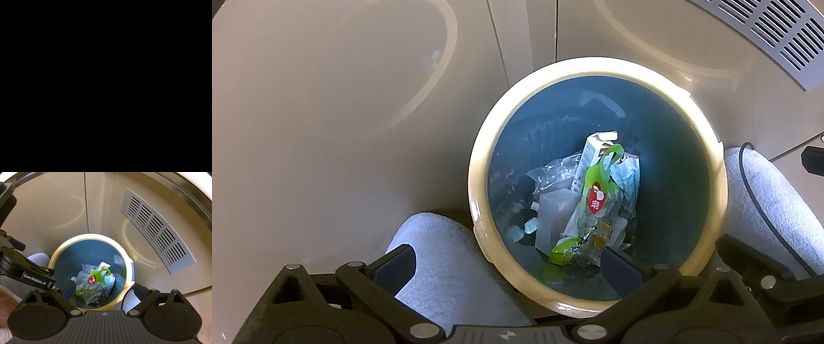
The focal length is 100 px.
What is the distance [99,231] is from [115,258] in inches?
6.69

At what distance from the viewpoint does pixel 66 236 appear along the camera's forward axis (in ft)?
1.253

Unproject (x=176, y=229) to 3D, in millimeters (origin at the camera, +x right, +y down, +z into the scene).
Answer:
(136, -59, 145)

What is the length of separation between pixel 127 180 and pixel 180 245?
0.630 feet

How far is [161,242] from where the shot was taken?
19.3cm

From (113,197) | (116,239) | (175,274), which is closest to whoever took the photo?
(175,274)

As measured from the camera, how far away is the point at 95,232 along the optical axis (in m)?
0.465

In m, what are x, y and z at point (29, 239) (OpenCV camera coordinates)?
(-0.267, -0.073, 0.274)

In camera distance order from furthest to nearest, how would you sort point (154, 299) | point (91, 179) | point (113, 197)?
point (113, 197), point (91, 179), point (154, 299)

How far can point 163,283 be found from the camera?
0.792 feet

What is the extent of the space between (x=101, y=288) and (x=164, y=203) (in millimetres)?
417

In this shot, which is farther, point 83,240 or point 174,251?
point 83,240

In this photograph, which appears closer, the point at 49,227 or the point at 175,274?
the point at 175,274

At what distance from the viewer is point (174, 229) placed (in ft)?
0.490

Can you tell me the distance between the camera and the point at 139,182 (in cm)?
15.7

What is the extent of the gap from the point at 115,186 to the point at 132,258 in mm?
246

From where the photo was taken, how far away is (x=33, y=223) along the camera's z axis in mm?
236

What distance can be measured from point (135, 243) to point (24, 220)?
1.142 ft

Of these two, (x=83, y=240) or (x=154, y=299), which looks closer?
(x=154, y=299)

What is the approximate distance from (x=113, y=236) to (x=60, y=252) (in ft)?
0.712

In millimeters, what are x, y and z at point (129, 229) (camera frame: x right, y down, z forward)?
(75, -93, 282)

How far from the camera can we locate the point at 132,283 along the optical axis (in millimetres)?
283

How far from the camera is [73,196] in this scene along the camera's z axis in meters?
0.244
